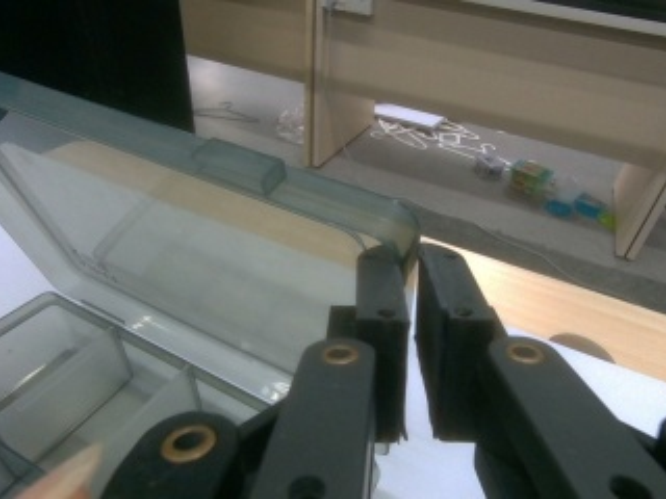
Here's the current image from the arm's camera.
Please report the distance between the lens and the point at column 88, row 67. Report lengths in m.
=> About 1.141m.
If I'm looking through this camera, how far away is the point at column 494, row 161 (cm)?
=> About 197.1cm.
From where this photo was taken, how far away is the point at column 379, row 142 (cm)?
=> About 206.2cm.
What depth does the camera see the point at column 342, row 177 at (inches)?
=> About 70.4in.
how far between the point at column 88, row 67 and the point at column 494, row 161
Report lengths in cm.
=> About 155.4cm.
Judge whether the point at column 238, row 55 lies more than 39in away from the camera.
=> Yes.
